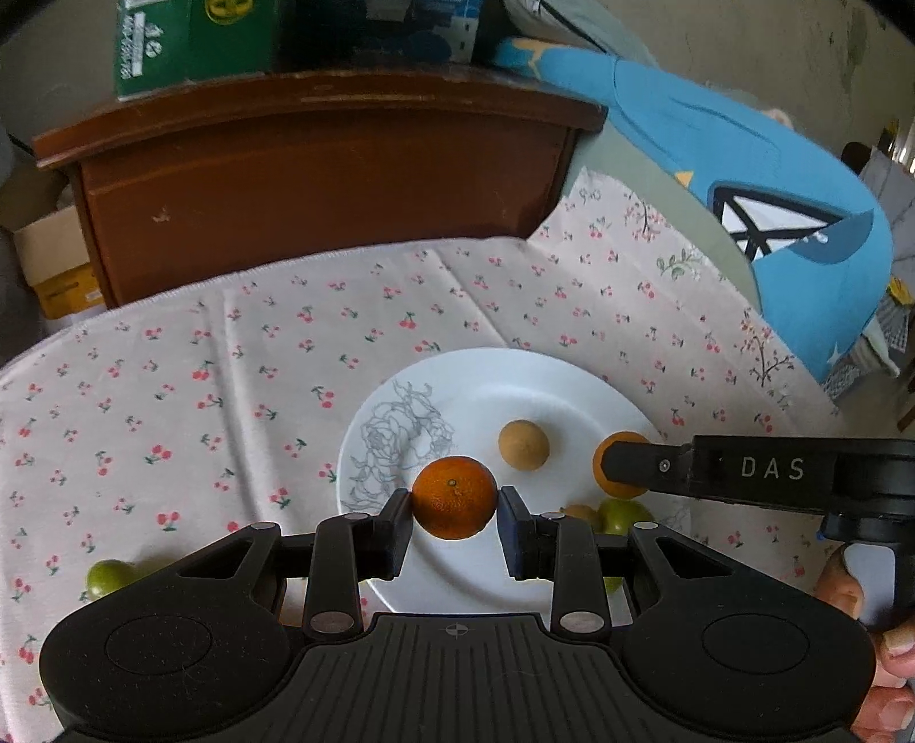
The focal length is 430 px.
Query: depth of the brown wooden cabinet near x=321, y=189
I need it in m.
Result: 0.296 m
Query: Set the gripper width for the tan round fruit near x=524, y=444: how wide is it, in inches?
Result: 1.1 in
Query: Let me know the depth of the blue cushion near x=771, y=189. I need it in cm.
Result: 22.1 cm
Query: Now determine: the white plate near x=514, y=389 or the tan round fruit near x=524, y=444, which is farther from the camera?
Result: the white plate
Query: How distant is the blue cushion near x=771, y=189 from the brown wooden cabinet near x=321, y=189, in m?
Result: 0.345 m
